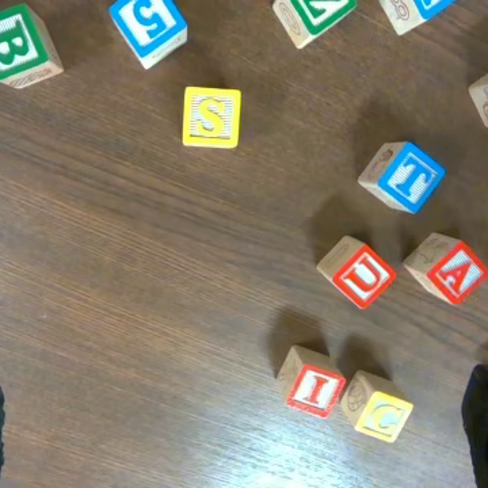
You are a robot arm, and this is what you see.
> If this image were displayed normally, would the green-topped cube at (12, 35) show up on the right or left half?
Left
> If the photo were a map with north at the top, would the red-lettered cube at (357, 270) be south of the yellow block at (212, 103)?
Yes
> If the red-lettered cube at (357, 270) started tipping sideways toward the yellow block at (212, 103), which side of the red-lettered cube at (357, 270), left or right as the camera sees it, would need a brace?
Left
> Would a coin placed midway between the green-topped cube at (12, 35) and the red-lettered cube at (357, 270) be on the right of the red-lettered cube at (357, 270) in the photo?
No
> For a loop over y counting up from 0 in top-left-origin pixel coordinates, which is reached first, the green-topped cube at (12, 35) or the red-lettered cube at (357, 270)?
The green-topped cube
